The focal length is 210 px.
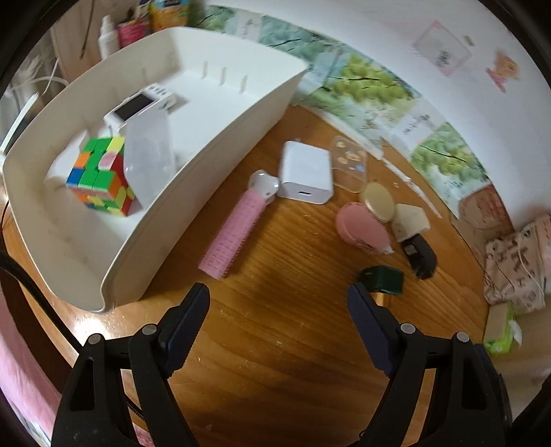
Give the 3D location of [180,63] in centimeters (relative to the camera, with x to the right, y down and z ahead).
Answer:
(-15.8, -27.5, 24.2)

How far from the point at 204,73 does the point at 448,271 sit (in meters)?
0.50

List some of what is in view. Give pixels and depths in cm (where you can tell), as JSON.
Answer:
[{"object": "colour cube", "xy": [100, 172], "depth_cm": 12.5}, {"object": "white charger", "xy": [307, 172], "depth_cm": 20.3}, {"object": "clear case", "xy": [350, 163]}, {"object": "pink roller", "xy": [234, 227], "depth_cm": 17.3}, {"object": "clear box", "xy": [148, 155]}, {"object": "white bin", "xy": [214, 144], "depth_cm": 12.5}]

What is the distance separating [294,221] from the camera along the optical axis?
0.21 metres

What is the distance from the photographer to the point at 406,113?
0.27 m

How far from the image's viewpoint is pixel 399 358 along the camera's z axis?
57 millimetres

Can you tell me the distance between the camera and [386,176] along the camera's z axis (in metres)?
0.28

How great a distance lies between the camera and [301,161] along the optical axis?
0.674 feet

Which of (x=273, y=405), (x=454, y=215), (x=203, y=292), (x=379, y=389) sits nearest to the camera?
(x=203, y=292)

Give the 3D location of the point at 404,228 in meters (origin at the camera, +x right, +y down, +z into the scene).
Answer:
(0.157, -0.001, 0.226)

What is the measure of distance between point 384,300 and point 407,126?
0.31 m

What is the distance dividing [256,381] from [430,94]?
447 millimetres

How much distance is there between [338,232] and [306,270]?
0.182 feet

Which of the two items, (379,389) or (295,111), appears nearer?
(379,389)

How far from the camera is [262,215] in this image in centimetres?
20.9

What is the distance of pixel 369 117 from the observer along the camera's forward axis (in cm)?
32.3

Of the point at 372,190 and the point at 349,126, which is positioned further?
the point at 349,126

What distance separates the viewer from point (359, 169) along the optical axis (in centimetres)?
22.7
